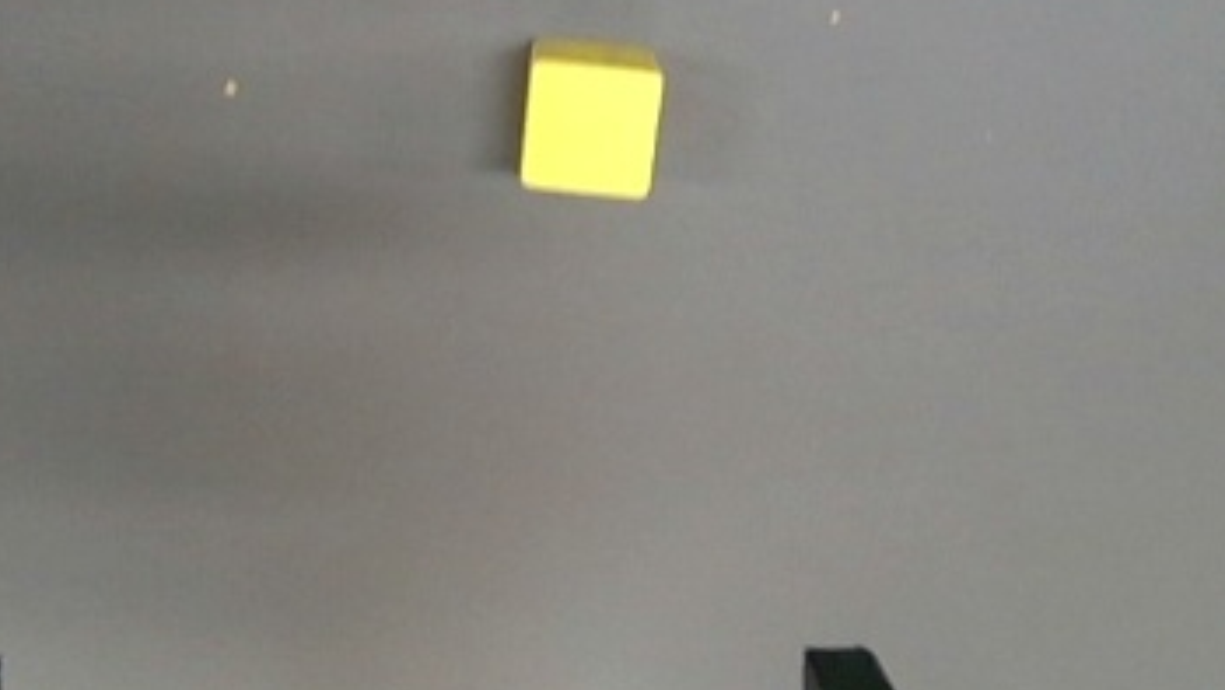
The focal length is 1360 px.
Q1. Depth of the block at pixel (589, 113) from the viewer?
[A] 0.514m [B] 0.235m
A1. A

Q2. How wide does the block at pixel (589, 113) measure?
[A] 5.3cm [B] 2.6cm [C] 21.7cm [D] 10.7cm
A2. A

